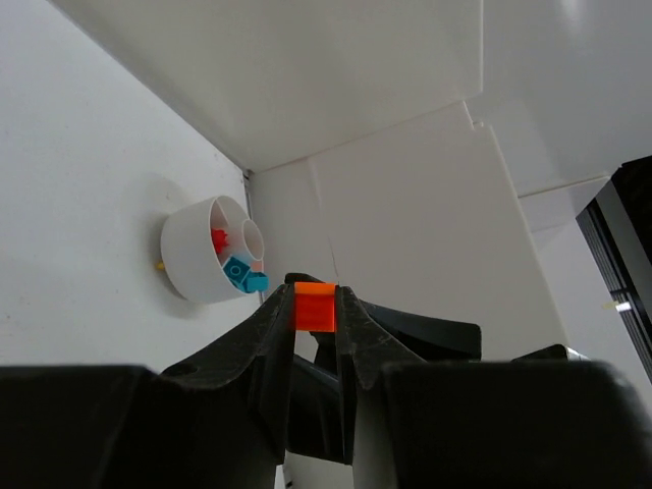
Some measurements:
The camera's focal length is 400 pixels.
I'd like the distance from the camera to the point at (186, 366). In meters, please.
0.076 meters.
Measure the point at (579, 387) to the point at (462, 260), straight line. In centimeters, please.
81.2 centimeters.
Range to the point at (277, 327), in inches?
4.0 inches.
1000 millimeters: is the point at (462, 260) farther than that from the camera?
No.
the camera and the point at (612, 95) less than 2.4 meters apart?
Yes.
